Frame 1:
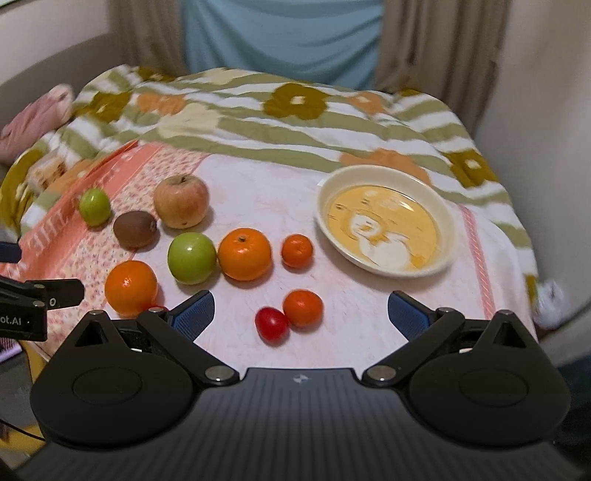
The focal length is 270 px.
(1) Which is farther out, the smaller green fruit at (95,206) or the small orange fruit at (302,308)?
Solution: The smaller green fruit is more distant.
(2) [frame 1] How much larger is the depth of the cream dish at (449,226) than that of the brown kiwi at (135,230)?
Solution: By about 5.2 centimetres.
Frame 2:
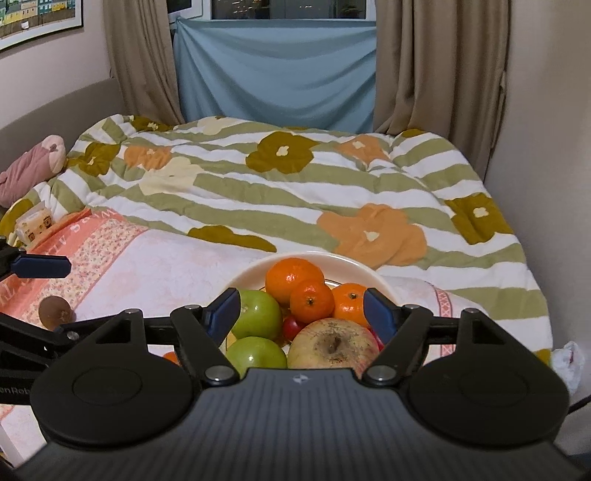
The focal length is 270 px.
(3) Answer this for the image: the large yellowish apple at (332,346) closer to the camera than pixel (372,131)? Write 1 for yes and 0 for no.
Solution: 1
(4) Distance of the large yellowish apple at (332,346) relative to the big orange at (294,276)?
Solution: About 9.3 centimetres apart.
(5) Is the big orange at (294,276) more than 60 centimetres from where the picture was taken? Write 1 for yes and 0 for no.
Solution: 0
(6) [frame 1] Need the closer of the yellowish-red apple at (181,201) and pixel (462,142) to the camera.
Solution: The yellowish-red apple at (181,201), by the look of it.
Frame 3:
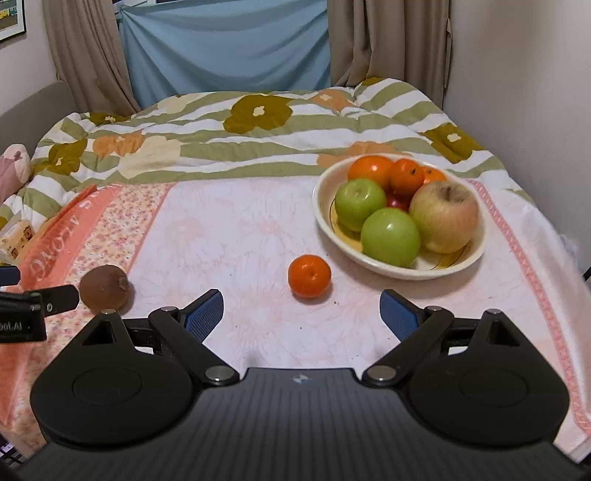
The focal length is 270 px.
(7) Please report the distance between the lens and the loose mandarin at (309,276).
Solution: 22.4 centimetres.
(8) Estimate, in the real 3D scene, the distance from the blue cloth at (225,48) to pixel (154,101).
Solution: approx 53.2 centimetres
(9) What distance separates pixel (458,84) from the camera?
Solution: 106.7 centimetres or so.
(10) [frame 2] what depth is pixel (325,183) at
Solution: Roughly 80.3 centimetres from the viewpoint.
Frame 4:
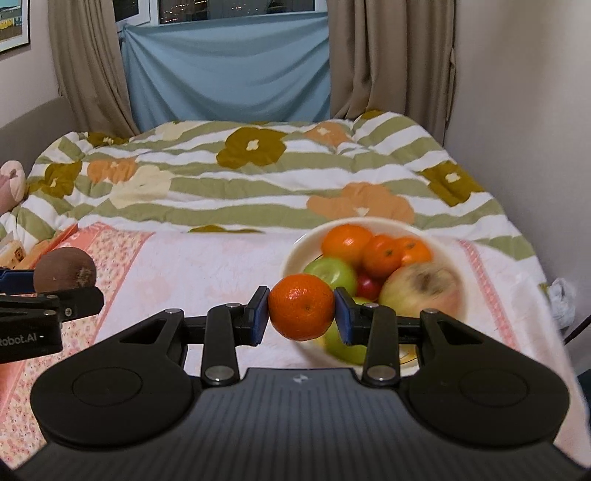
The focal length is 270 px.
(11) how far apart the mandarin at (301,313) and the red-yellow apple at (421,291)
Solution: That's roughly 12.6 centimetres.
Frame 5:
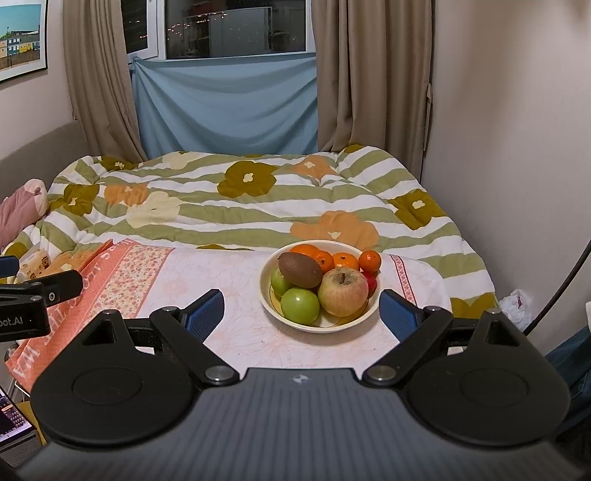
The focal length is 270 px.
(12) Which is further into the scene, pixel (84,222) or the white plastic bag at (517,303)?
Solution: It's pixel (84,222).
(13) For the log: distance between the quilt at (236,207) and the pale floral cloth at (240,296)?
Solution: About 60.2 centimetres, straight-line.
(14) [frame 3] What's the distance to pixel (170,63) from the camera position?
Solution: The depth is 121.0 centimetres.
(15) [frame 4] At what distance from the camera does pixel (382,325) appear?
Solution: I'd say 8.3 centimetres.
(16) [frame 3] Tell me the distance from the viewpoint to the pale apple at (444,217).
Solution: It's roughly 21.9 centimetres from the lens.
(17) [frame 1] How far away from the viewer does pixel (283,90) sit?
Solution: Close to 102.3 centimetres.
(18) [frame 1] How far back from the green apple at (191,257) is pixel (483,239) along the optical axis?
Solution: 10.6 centimetres behind.
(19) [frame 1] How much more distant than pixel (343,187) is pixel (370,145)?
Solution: 44.0 centimetres, approximately.
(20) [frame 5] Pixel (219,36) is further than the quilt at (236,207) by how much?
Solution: That's about 27.9 centimetres.
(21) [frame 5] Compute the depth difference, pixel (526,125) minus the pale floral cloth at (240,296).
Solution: 20.9 centimetres farther.
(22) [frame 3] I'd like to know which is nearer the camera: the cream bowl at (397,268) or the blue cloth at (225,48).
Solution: The cream bowl is closer.
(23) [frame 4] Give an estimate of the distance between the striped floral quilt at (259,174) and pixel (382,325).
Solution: approx 79.1 centimetres
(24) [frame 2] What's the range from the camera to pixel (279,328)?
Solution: 23.7 centimetres or so.
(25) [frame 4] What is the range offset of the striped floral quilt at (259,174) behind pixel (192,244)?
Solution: My estimate is 48.3 centimetres.
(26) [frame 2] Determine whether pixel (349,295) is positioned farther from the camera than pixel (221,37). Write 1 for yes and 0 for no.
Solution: 0
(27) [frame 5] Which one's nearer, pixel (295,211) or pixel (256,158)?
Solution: Pixel (295,211) is nearer the lens.
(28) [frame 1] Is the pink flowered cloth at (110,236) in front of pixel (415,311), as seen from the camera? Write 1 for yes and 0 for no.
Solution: 0
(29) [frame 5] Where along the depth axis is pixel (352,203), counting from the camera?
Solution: The camera is 98.3 centimetres from pixel (352,203).
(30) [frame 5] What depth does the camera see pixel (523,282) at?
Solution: Somewhere near 71.8 centimetres.
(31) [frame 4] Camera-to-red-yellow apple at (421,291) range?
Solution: Roughly 20.2 centimetres from the viewpoint.
